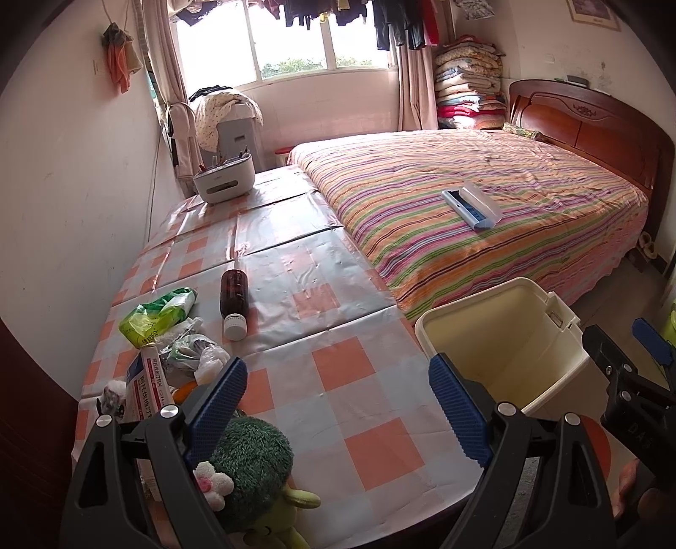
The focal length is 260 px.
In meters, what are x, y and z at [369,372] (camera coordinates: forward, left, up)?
(0.259, -0.034, -0.090)

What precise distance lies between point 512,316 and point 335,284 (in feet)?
0.920

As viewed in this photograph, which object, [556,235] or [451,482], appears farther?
[556,235]

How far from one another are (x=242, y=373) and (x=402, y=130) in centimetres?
294.8

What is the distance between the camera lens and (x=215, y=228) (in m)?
0.608

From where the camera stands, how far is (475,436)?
65mm

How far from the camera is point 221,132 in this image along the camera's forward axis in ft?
5.283

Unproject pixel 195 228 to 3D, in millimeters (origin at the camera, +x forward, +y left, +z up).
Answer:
(639, 398, 162)

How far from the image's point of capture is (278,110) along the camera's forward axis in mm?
2075

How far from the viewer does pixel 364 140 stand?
1178mm

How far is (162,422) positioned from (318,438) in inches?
7.24

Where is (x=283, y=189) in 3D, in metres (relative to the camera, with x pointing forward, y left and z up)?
(0.742, 0.165, 0.294)

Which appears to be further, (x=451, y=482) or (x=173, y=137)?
(x=173, y=137)

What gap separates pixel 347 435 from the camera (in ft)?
0.689

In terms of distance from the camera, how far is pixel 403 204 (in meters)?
0.536

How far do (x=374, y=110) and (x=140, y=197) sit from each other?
2426 millimetres

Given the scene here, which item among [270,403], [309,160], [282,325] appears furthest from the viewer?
[309,160]

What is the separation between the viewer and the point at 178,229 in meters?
0.662

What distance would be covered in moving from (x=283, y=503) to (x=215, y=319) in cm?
28.4

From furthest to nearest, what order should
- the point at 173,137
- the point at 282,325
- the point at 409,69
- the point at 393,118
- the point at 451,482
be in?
the point at 393,118
the point at 409,69
the point at 173,137
the point at 282,325
the point at 451,482

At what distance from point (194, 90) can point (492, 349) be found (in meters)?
2.859

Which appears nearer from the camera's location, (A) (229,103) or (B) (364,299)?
(B) (364,299)

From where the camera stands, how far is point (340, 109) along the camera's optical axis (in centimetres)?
222.0
